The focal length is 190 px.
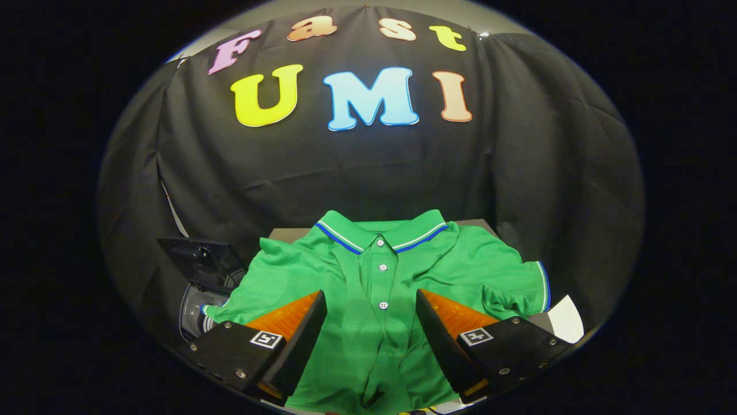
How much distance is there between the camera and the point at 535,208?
598 mm

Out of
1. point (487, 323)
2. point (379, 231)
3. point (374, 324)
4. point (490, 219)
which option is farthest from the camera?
point (490, 219)

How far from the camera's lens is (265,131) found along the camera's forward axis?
59.6 centimetres

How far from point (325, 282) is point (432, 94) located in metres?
0.82

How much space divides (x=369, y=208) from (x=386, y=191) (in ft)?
0.38

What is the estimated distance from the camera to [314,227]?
0.27 meters

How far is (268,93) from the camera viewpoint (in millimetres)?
514

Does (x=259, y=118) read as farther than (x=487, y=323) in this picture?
Yes

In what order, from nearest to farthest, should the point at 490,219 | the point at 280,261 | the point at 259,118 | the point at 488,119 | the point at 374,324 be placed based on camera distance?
the point at 374,324, the point at 280,261, the point at 259,118, the point at 488,119, the point at 490,219

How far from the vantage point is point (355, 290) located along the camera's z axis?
18.6 centimetres

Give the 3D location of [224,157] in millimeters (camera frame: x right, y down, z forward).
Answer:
(-632, -283, 576)

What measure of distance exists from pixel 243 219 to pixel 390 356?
86.9 cm

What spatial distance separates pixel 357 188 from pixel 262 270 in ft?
2.01

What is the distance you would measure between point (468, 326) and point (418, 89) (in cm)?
83.3

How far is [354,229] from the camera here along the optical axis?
0.27 metres

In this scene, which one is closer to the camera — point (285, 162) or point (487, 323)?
point (487, 323)

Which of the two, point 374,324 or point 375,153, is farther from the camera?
point 375,153

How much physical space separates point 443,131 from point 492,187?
386 mm

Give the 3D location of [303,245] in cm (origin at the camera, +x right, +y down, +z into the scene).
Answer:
(-9.8, 4.9, 24.9)

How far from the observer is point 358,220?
859 millimetres

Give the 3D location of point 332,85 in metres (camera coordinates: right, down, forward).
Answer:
(-0.160, -0.586, 0.556)

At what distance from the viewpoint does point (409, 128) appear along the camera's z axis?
66.7 cm

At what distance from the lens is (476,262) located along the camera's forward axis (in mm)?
207
